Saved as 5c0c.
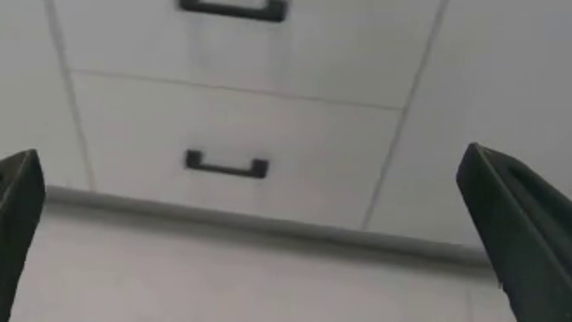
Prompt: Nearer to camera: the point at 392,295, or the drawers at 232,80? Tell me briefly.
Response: Closer: the drawers at 232,80

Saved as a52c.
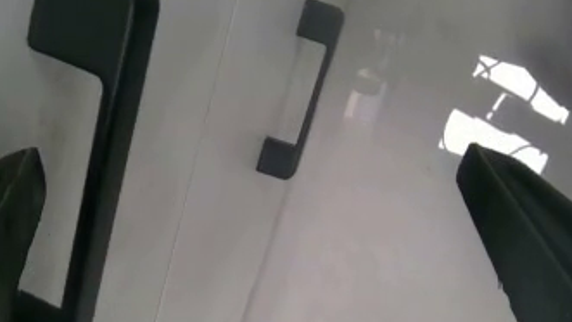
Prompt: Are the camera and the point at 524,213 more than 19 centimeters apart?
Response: Nope

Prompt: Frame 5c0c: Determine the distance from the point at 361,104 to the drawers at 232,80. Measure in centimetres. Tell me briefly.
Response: Estimated: 14.4 centimeters.

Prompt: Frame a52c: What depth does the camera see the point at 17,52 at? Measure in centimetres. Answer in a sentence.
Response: That's 12.5 centimeters.

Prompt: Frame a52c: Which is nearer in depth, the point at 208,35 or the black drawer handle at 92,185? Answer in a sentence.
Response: The black drawer handle at 92,185 is in front.

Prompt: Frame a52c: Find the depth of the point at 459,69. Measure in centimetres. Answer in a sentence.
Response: It's about 52.0 centimeters away.

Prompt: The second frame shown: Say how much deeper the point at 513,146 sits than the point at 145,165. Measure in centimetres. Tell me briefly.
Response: 31.8 centimeters.

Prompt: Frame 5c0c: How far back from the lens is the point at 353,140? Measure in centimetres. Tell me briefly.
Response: 68.0 centimeters from the camera.

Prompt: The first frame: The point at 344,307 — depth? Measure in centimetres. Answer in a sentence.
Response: I'd say 83.3 centimeters.

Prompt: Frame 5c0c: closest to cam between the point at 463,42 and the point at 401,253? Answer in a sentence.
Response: It's the point at 463,42.

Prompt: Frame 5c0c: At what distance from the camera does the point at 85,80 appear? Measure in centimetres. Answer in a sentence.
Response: It's 63.8 centimeters away.

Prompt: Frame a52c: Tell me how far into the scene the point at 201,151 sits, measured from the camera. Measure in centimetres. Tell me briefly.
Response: Approximately 25.0 centimeters.

